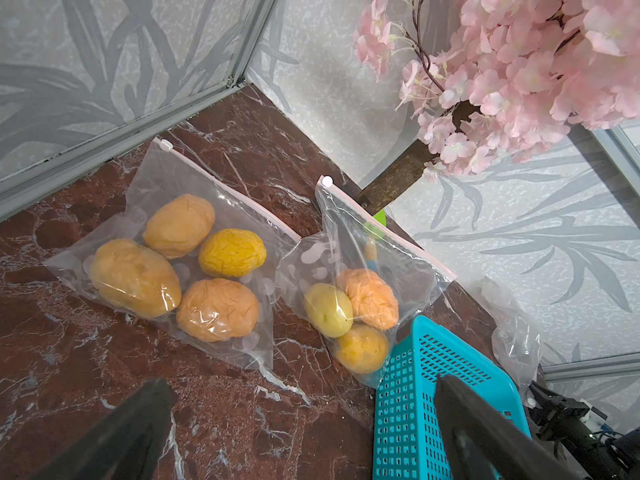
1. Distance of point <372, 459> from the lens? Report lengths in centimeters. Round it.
37 cm
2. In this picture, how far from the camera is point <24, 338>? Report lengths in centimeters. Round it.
22 cm
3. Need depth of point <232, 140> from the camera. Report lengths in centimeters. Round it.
48 cm
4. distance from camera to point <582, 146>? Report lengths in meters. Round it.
0.54 m
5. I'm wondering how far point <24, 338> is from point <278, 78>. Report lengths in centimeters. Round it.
61 cm
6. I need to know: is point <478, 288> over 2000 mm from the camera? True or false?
False
